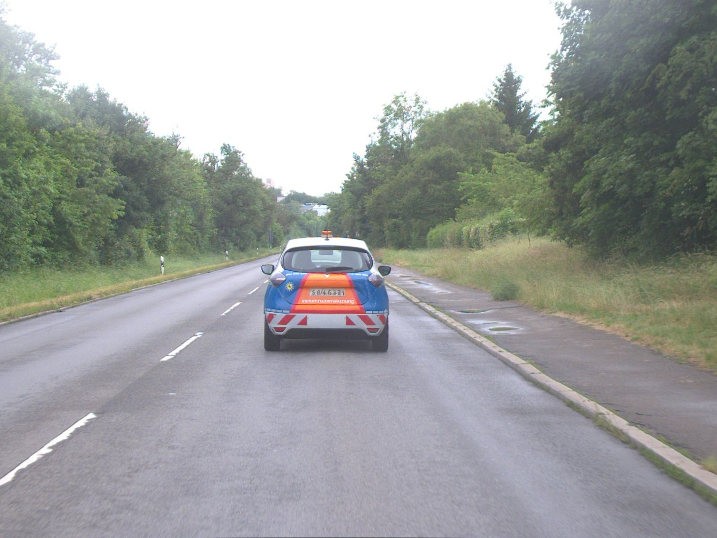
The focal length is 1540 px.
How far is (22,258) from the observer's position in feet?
170

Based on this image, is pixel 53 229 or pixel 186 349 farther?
pixel 53 229

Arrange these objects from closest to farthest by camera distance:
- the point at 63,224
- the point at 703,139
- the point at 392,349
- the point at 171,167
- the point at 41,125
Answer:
the point at 392,349 < the point at 703,139 < the point at 41,125 < the point at 63,224 < the point at 171,167

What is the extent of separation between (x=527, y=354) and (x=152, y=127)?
188 feet

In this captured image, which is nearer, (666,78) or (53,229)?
(666,78)

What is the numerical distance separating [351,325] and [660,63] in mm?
16006

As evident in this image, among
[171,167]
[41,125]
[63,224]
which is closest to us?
[41,125]

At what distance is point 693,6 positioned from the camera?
109 ft

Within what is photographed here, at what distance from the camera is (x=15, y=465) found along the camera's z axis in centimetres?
1022

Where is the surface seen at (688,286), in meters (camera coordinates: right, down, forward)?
(5.84, 0.30, 27.29)

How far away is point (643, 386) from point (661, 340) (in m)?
4.97

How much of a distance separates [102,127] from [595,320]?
149 feet

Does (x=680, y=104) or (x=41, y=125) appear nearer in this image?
(x=680, y=104)

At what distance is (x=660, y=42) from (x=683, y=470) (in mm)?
24287

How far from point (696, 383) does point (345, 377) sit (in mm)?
3753

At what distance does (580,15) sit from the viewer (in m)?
36.8

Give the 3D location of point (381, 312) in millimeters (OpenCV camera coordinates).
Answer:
(300, 558, 19808)

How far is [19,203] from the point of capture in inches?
1975

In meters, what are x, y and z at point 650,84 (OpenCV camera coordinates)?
(6.42, -4.04, 33.93)

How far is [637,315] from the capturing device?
82.8ft

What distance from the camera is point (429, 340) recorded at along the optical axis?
2348 centimetres

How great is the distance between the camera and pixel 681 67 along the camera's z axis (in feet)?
111

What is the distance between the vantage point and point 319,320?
64.2 feet
